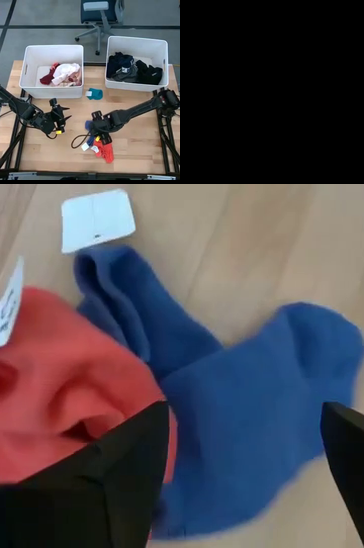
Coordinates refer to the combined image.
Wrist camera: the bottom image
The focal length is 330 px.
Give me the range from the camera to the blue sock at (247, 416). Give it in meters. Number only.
0.172

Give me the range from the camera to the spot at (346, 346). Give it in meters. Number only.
0.182

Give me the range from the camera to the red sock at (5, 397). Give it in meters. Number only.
0.145

